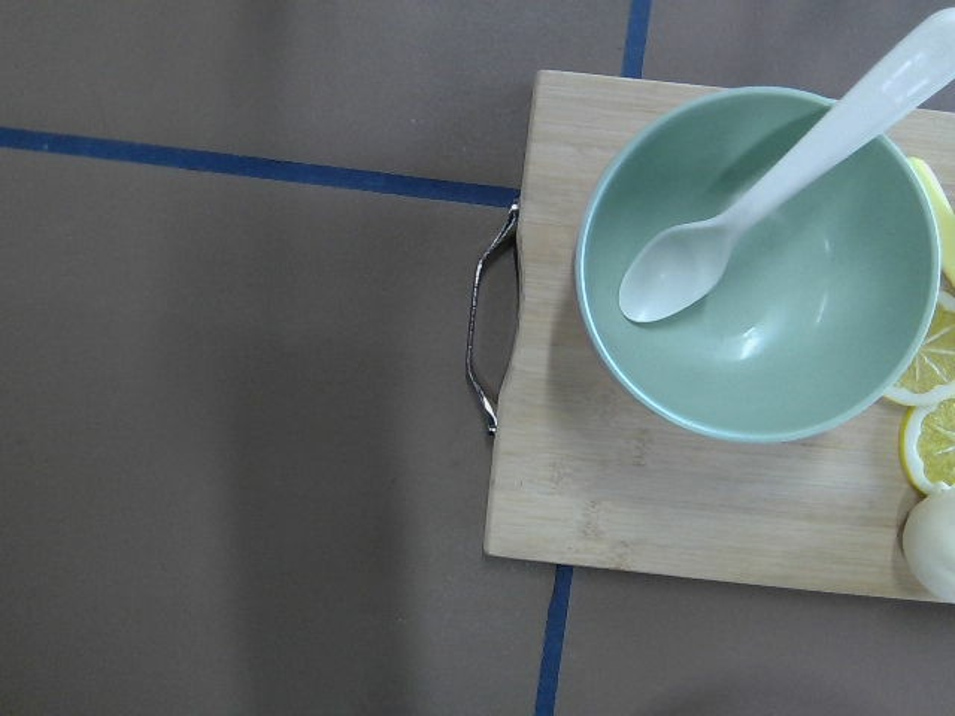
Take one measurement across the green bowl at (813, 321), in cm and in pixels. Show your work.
True size ~ 13.5 cm
Edges: (611, 165), (905, 367)
Size in pixels = sqrt((905 - 611)**2 + (367 - 165)**2) = 357 px
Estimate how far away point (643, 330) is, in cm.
31.0
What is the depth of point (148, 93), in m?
0.348
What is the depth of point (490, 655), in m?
0.362
